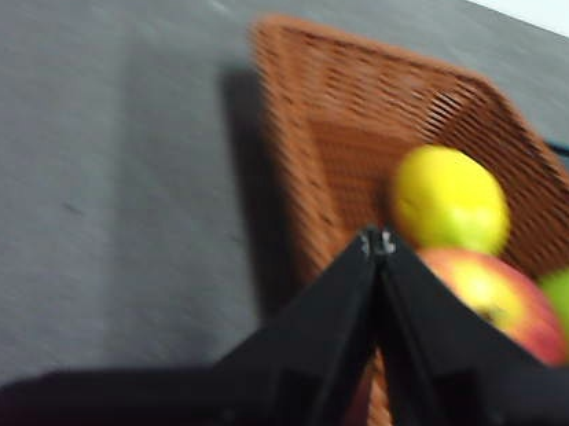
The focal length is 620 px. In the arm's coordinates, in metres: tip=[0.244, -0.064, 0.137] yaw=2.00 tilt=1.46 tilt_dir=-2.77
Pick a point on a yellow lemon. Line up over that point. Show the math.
Yellow lemon: pixel (448, 198)
Where the gripper would land: below the image
Gap right in the image ≈ 0.072 m
Gap up in the image ≈ 0.150 m
Image right, in the arm's axes = (cos(yaw), sin(yaw)) = (cos(2.00), sin(2.00)) = (-0.416, 0.909)
Image up, in the arm's axes = (-sin(yaw), cos(yaw)) = (-0.909, -0.416)
Move = gap right · image right + gap up · image up = 0.072 · (-0.416, 0.909) + 0.150 · (-0.909, -0.416) = (-0.166, 0.003) m
Goal = tip + move = (0.244, -0.064) + (-0.166, 0.003) = (0.078, -0.061) m
Length of the move = √((-0.166)² + 0.003²) = 0.166 m
Lined up already (within 0.02 m)? 0.166 ≥ 0.02, so no
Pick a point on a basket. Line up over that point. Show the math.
Basket: pixel (341, 107)
Where the gripper would land: below the image
Gap right in the image ≈ 0.023 m
Gap up in the image ≈ 0.268 m
Image right, in the arm's axes = (cos(yaw), sin(yaw)) = (cos(2.00), sin(2.00)) = (-0.416, 0.909)
Image up, in the arm's axes = (-sin(yaw), cos(yaw)) = (-0.909, -0.416)
Move = gap right · image right + gap up · image up = 0.023 · (-0.416, 0.909) + 0.268 · (-0.909, -0.416) = (-0.253, -0.091) m
Goal = tip + move = (0.244, -0.064) + (-0.253, -0.091) = (-0.009, -0.155) m
Length of the move = √((-0.253)² + (-0.091)²) = 0.269 m
Lined up already (within 0.02 m)? 0.269 ≥ 0.02, so no
